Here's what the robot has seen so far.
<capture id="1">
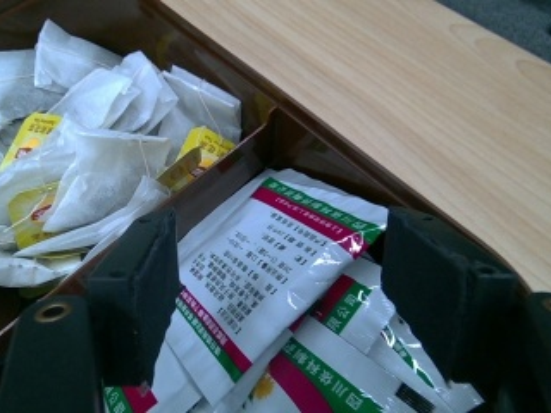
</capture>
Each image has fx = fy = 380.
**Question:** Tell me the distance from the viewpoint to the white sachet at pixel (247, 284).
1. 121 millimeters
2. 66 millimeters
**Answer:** 1

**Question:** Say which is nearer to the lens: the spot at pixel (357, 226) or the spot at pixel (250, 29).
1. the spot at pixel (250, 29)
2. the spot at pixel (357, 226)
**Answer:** 2

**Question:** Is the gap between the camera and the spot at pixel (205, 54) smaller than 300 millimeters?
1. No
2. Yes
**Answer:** 2

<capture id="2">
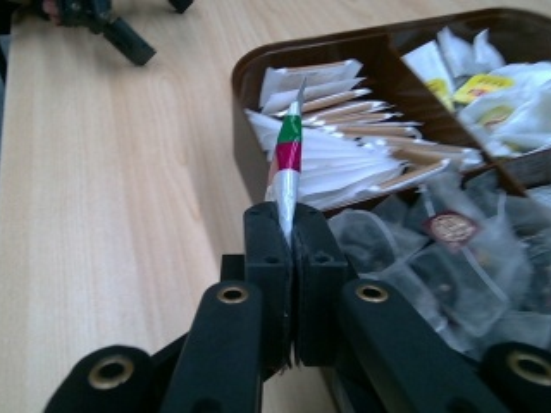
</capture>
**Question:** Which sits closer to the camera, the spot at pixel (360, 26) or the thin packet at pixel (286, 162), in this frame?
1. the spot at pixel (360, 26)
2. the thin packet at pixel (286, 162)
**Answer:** 2

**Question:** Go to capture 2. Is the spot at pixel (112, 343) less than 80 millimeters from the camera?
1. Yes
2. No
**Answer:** 2

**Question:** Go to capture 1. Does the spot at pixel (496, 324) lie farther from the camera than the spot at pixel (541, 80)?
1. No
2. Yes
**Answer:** 1

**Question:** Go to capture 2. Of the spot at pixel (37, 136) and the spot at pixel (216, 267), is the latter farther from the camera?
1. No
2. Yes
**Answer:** 1

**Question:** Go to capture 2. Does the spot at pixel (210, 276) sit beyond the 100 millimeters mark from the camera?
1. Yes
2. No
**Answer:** 1

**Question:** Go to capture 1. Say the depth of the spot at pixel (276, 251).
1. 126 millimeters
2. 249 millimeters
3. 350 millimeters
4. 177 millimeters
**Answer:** 1

